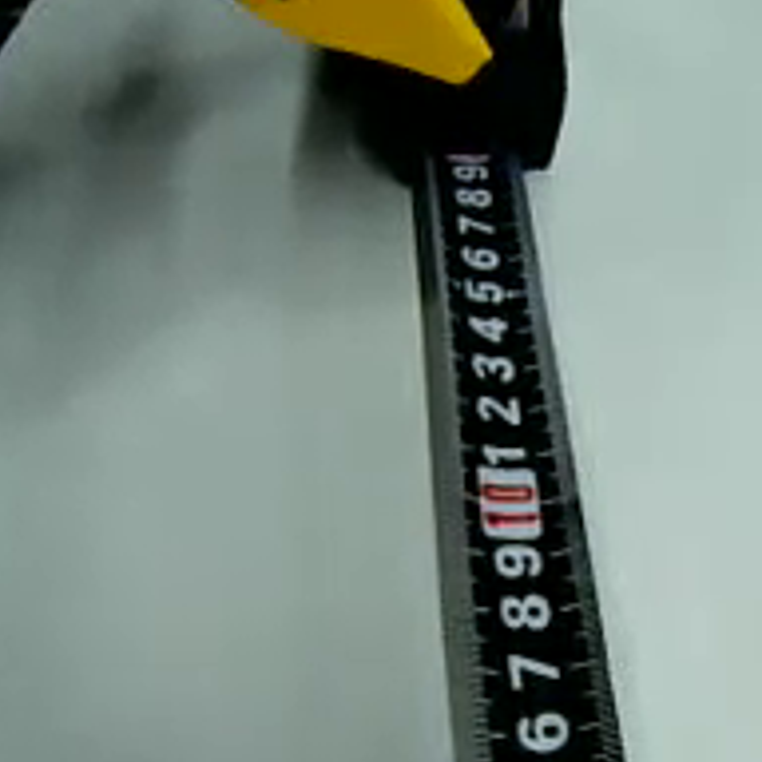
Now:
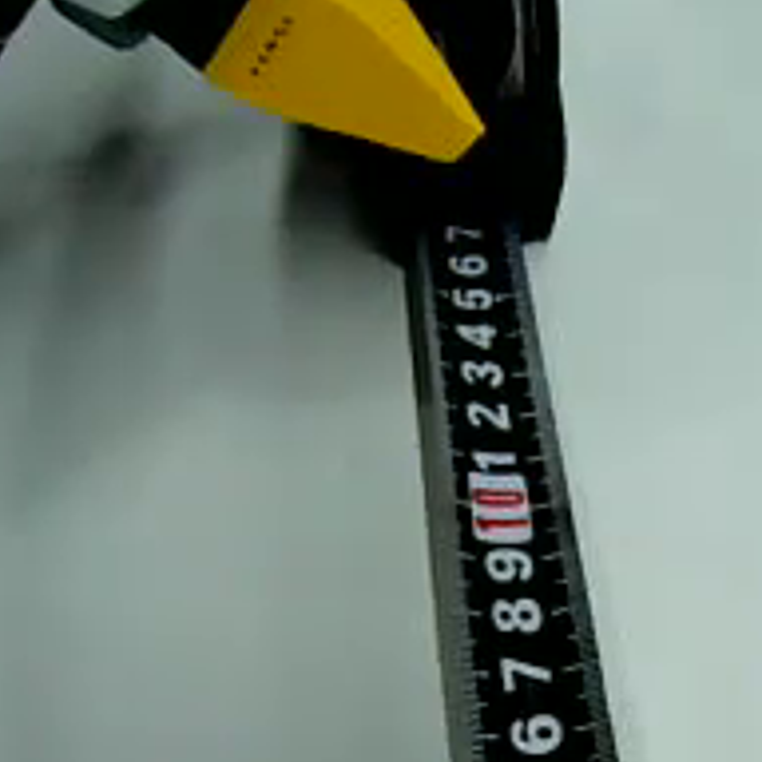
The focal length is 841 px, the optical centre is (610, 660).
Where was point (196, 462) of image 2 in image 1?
[209, 369]
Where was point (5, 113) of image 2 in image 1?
[31, 60]
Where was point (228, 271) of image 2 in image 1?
[246, 200]
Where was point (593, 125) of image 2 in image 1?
[598, 76]
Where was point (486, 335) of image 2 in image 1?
[489, 252]
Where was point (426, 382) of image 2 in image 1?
[432, 295]
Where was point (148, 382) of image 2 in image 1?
[166, 299]
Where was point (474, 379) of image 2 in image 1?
[477, 289]
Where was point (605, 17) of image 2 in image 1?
out of view
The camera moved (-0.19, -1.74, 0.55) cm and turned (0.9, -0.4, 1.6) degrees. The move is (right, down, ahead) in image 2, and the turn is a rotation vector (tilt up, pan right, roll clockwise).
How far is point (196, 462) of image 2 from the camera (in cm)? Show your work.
Match in image 1: (209, 369)
Lens distortion: too large to triangulate
Depth by eye ≈ 15.7 cm
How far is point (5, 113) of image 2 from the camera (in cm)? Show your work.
Match in image 1: (31, 60)
Lens distortion: too large to triangulate
Depth by eye ≈ 20.4 cm
